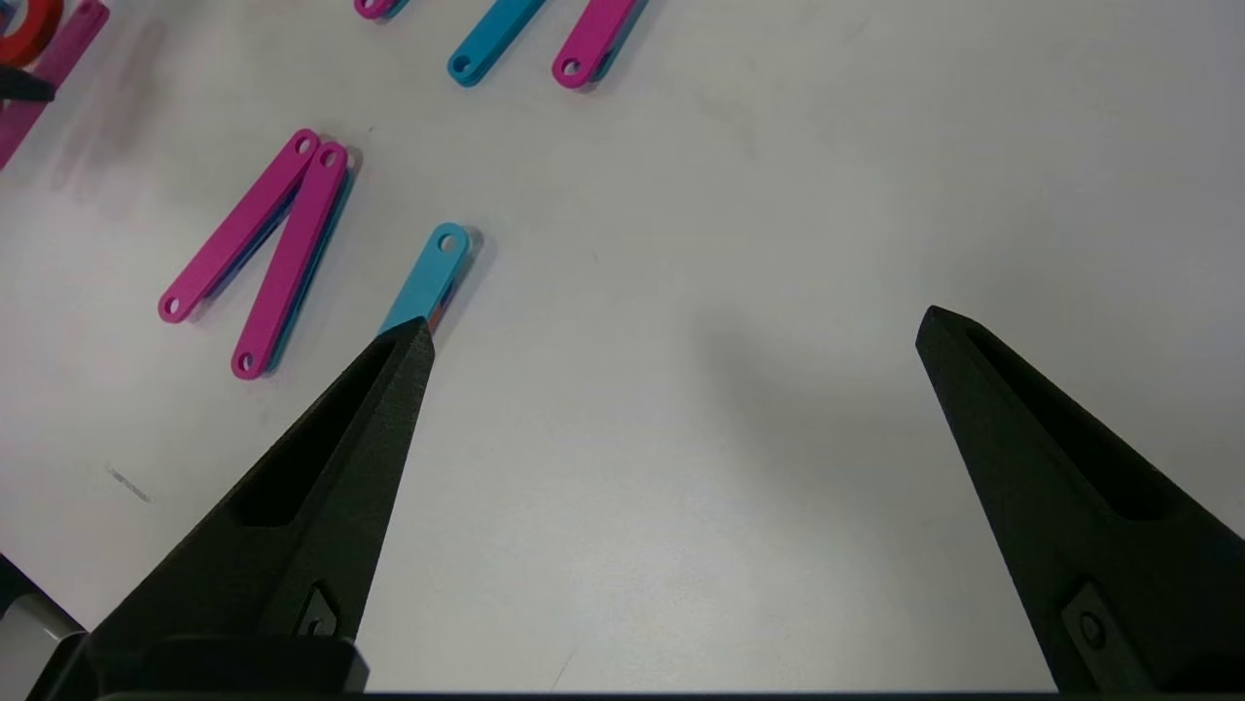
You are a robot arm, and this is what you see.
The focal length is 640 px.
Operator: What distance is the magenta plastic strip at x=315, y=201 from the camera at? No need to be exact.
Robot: That's 321 millimetres.
